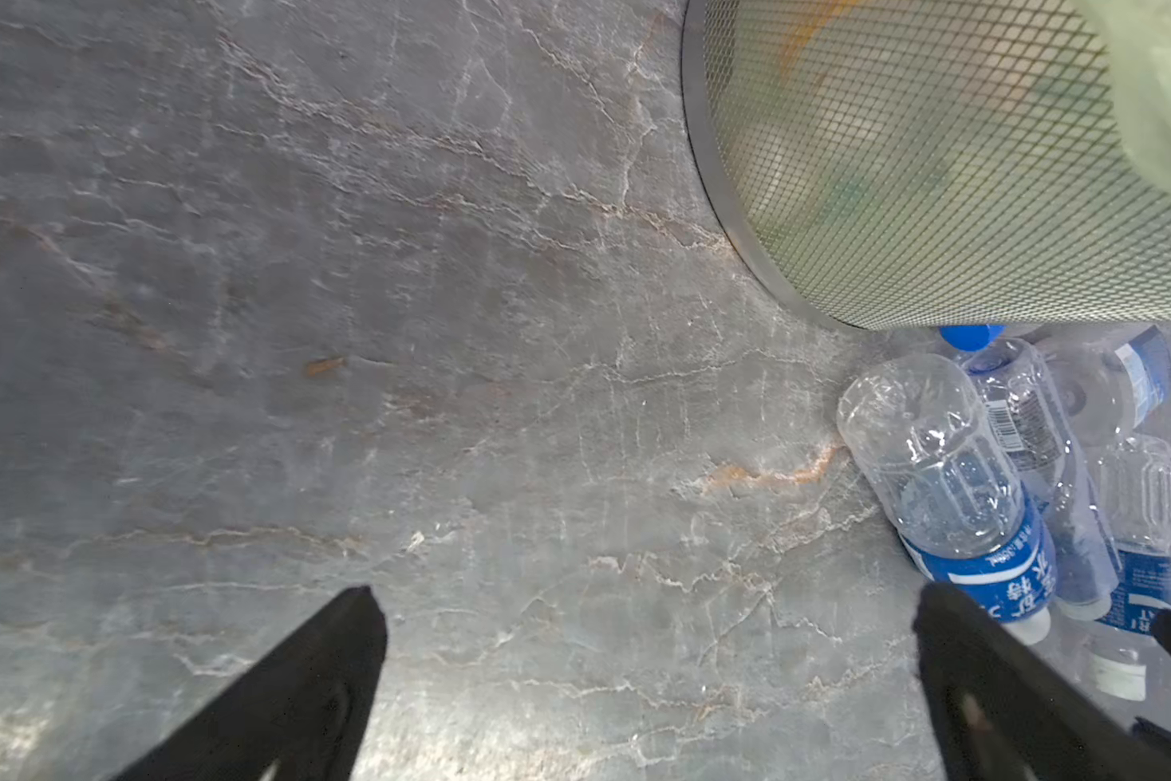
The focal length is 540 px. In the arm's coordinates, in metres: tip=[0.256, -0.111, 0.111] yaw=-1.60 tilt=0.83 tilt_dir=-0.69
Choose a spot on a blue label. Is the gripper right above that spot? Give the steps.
Blue label: pixel (1146, 592)
Going straight down, the gripper lands at: (459, 522)
Error right in the picture ~ 0.431 m
Error up in the picture ~ -0.079 m
Picture right, in the arm's axes = (cos(yaw), sin(yaw)) = (cos(-1.60), sin(-1.60)) = (-0.029, -1.000)
Picture up, in the arm's axes = (-sin(yaw), cos(yaw)) = (1.000, -0.029)
Move = error right * picture right + error up * picture up = 0.431 * (-0.029, -1.000) + (-0.079) * (1.000, -0.029) = (-0.091, -0.429) m
New position = tip + move = (0.256, -0.111) + (-0.091, -0.429) = (0.165, -0.540) m
Length of the move = sqrt((-0.091)**2 + (-0.429)**2) = 0.439 m
Lined up (within 0.02 m)? 0.439 >= 0.02, so no
